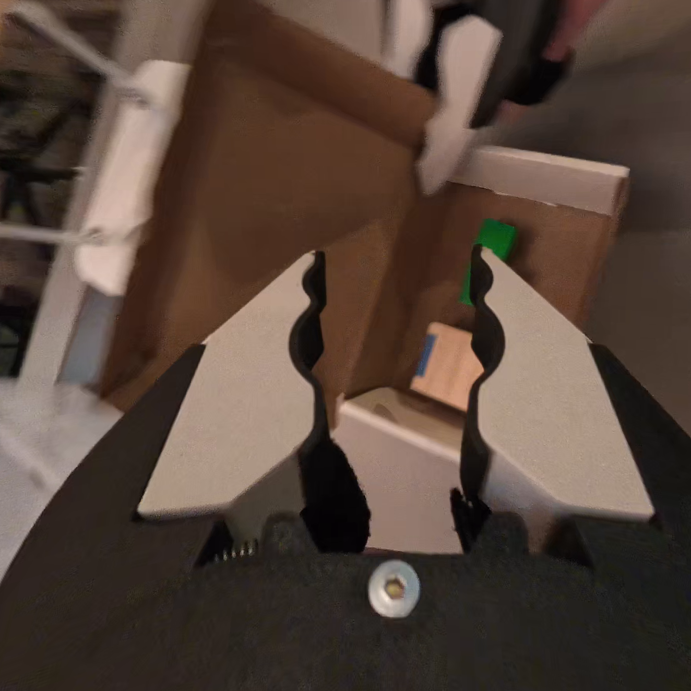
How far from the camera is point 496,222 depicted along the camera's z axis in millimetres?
226

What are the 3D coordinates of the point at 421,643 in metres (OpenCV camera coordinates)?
(0.009, 0.031, 0.048)

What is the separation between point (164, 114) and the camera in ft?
1.288

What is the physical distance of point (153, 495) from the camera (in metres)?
0.070

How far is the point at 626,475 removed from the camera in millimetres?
63

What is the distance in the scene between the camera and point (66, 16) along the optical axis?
1.924 metres

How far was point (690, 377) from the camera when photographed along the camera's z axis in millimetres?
198

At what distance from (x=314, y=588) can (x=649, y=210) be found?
0.816 feet

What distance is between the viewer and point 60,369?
0.472 meters

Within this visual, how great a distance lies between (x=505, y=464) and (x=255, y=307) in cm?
6.8

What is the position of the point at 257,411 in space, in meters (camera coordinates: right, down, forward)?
(-0.015, 0.011, 0.081)

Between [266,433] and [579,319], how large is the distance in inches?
7.94

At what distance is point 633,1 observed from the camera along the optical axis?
0.663 ft

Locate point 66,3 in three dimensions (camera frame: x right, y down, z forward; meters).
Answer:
(-1.262, -1.581, 1.926)

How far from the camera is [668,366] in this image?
203mm
